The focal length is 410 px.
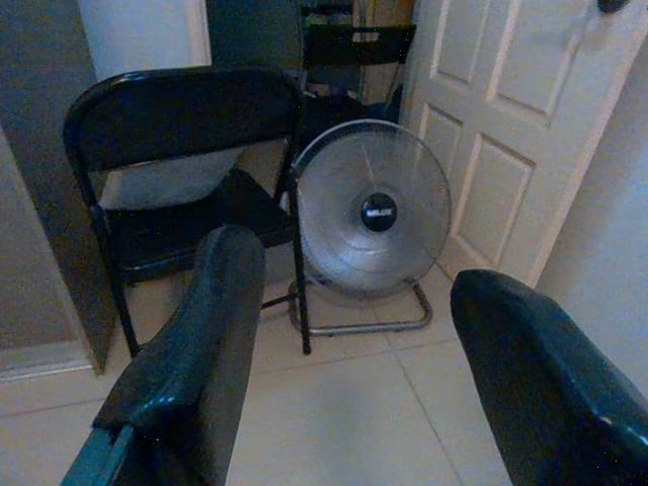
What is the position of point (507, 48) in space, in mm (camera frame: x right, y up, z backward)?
(427, 460, -972)

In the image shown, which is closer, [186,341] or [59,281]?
[186,341]

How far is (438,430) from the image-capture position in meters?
0.91

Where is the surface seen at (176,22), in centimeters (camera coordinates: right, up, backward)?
(-40.8, 59.3, -111.0)

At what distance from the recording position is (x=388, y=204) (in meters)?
0.99

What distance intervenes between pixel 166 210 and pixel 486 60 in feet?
2.83

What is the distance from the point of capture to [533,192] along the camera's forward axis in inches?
37.55

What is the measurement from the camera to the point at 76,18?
3.227 ft

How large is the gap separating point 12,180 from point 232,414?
2.629 feet

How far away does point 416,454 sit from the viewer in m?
0.86

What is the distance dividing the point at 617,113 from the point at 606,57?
136mm

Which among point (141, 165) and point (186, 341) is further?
point (141, 165)

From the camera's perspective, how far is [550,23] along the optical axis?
2.811ft

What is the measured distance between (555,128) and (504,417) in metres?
0.96

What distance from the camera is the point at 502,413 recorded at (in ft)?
0.26

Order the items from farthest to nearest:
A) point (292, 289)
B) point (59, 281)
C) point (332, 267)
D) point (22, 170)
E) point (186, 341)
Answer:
1. point (292, 289)
2. point (332, 267)
3. point (59, 281)
4. point (22, 170)
5. point (186, 341)

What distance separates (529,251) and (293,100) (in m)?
0.65

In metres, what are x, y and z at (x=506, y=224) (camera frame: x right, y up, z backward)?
(0.457, 0.045, -1.051)

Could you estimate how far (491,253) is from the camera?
44.19 inches

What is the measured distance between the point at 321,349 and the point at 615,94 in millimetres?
834

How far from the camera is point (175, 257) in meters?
0.80

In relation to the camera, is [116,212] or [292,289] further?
[292,289]

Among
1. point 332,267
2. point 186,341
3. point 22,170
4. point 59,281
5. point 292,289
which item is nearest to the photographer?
point 186,341
